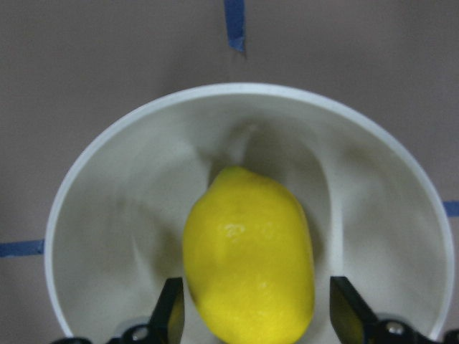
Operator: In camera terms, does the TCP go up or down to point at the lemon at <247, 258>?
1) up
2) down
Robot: 1) up
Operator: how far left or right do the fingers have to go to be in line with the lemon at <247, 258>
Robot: Left by 0.005 metres
